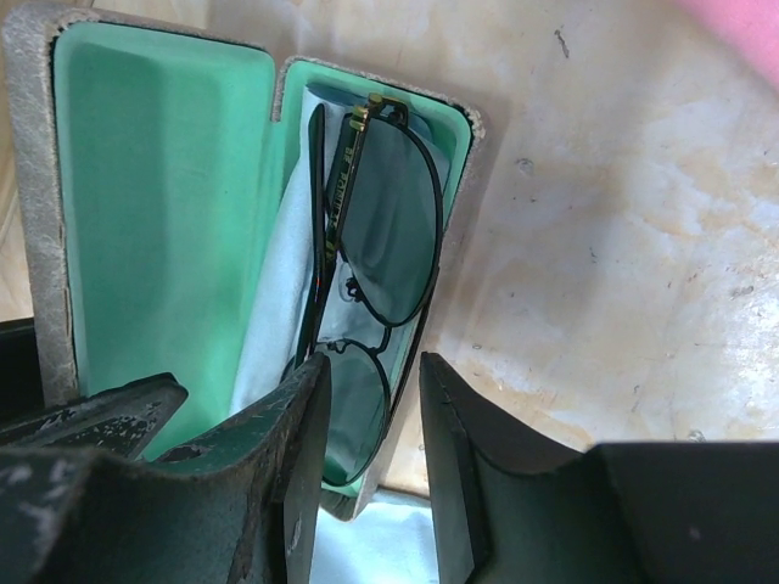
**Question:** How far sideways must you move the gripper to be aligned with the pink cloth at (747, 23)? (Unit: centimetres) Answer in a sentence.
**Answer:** Compared with the fingertips, the pink cloth at (747, 23) sits off to the side by 7.1 centimetres to the right.

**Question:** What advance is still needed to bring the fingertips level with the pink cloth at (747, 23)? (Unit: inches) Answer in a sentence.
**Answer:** Along the gripper's pointing direction, the pink cloth at (747, 23) lies ahead of the fingertips by 0.6 inches.

